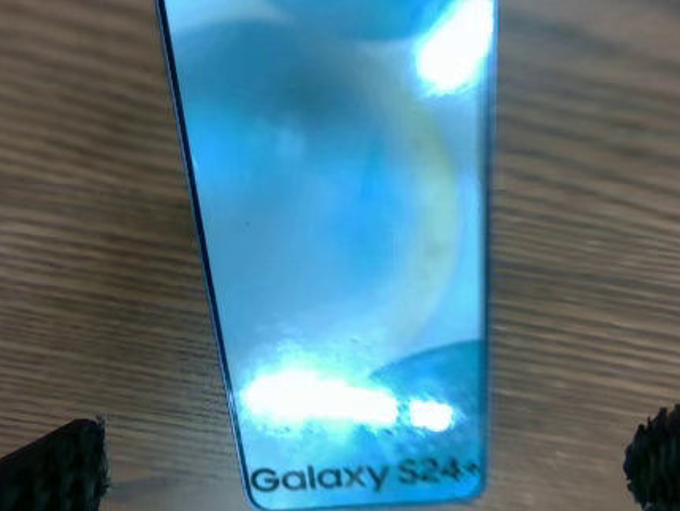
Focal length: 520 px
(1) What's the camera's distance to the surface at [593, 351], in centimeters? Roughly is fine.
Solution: 15
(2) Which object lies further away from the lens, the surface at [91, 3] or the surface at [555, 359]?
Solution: surface at [555, 359]
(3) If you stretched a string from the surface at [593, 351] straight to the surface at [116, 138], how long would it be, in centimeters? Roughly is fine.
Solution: 15
